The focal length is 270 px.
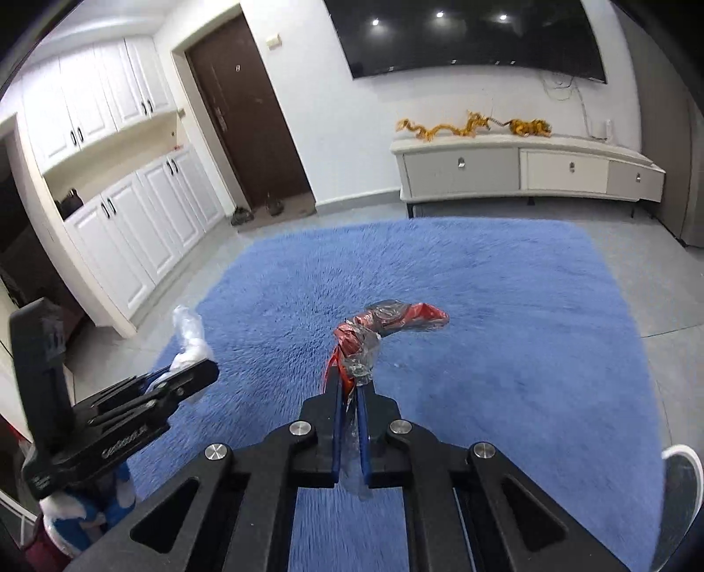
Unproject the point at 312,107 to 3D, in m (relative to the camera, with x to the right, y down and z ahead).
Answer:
(-0.207, -1.153, 1.251)

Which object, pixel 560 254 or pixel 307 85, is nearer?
pixel 560 254

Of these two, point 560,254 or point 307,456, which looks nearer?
point 307,456

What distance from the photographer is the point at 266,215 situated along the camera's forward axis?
7.070 feet

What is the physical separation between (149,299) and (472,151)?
7.216 ft

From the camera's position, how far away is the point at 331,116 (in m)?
1.281

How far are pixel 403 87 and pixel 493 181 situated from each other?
695 millimetres

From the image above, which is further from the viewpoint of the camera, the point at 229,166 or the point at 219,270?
the point at 229,166

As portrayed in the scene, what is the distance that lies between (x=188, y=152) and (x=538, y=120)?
102.26 inches

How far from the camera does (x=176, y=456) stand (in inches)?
7.84

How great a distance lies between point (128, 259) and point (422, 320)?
2001mm

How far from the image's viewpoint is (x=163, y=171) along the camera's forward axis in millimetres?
1584

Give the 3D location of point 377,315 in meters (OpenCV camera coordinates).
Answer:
(0.016, 0.005, 0.144)

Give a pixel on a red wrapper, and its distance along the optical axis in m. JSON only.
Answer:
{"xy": [379, 326], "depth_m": 0.144}

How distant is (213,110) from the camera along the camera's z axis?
1772 mm

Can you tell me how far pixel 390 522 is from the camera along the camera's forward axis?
12.8 cm

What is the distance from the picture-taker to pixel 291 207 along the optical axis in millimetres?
2096

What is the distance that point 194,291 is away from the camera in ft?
5.206
